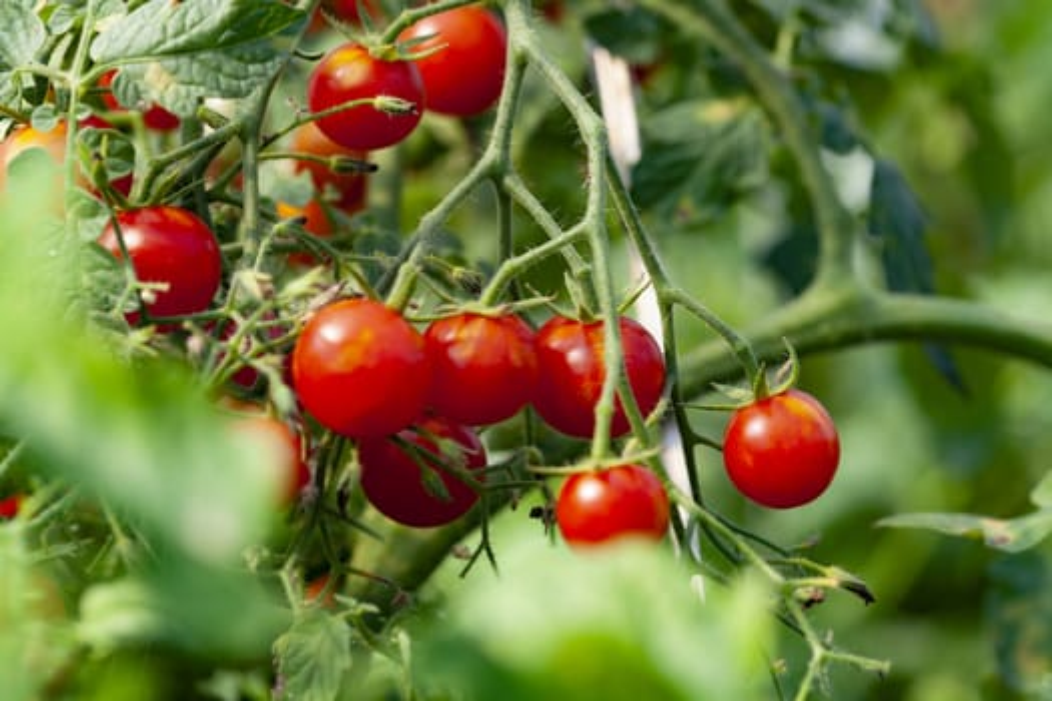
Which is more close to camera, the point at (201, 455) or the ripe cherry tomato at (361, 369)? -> the point at (201, 455)
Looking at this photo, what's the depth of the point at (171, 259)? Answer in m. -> 0.506 m
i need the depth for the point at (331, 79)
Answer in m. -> 0.559 m
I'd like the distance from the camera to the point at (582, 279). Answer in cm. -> 52.1 cm
